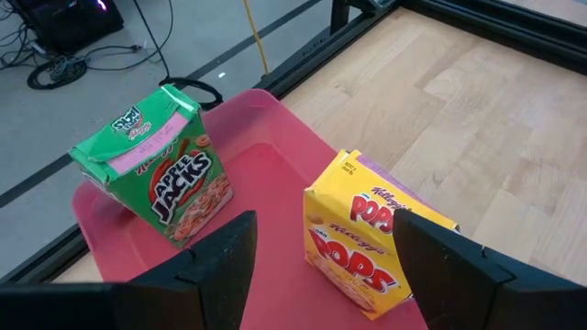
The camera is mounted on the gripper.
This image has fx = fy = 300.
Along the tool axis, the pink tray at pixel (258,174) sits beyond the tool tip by 19.0 centimeters.
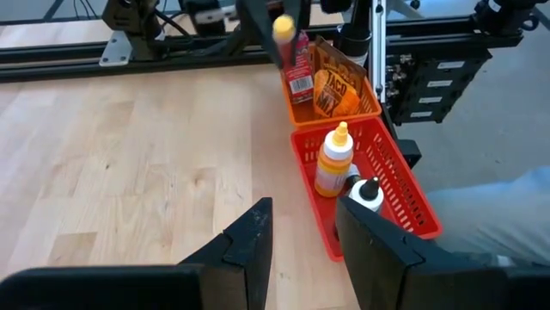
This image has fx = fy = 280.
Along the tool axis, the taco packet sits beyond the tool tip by 26.2 centimeters.
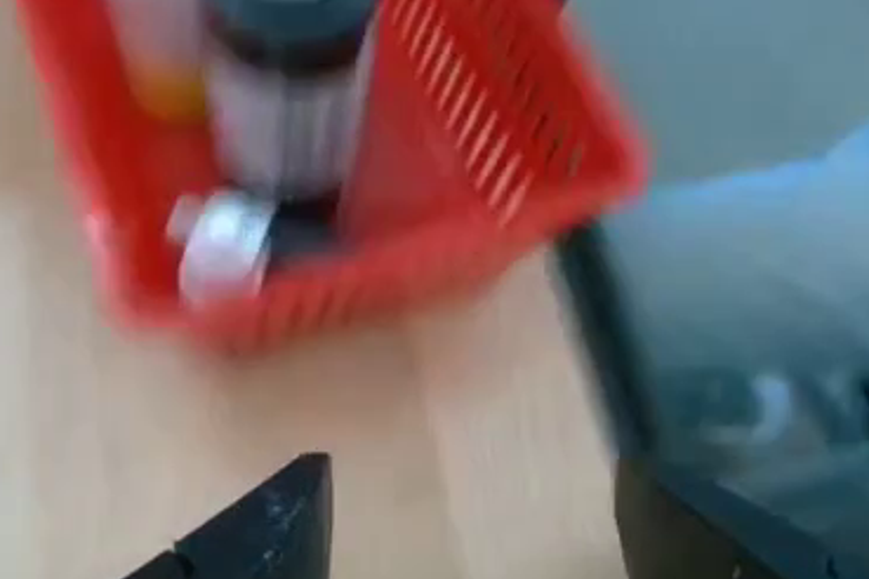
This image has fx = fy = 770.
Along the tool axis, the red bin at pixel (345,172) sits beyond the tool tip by 8.8 centimeters.
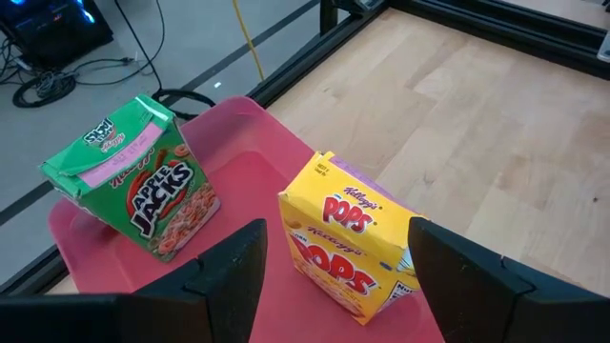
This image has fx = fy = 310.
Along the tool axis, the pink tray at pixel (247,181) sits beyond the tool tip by 19.4 centimeters.
